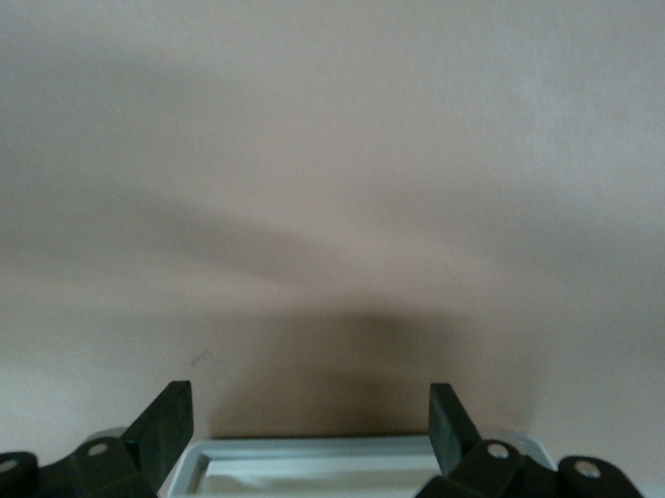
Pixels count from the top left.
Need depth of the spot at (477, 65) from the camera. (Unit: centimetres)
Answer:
22.4
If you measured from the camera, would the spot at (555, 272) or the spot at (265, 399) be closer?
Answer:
spot at (555, 272)
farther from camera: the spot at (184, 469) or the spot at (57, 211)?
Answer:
spot at (184, 469)
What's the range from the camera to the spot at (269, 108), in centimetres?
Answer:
23.3
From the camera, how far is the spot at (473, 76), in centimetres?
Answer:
22.6
